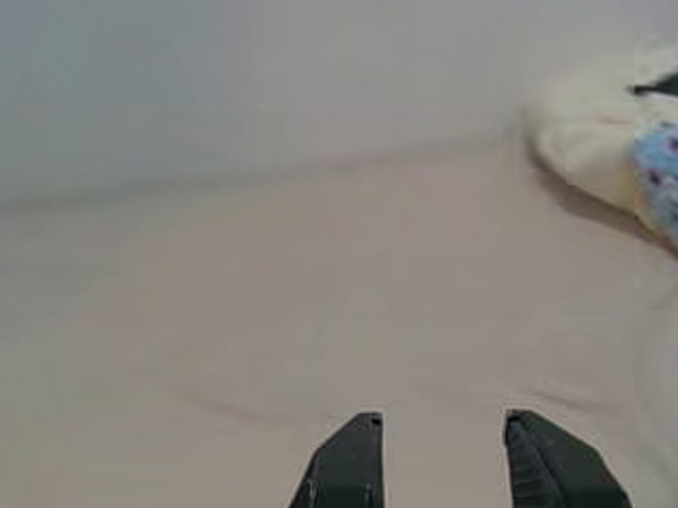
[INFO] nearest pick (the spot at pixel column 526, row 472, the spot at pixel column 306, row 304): spot at pixel column 526, row 472
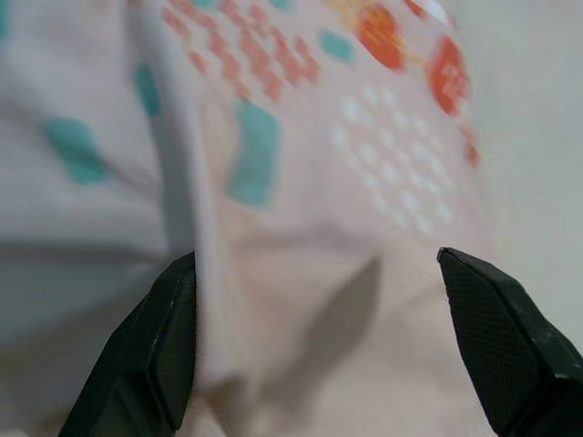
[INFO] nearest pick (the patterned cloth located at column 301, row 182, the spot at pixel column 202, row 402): spot at pixel column 202, row 402
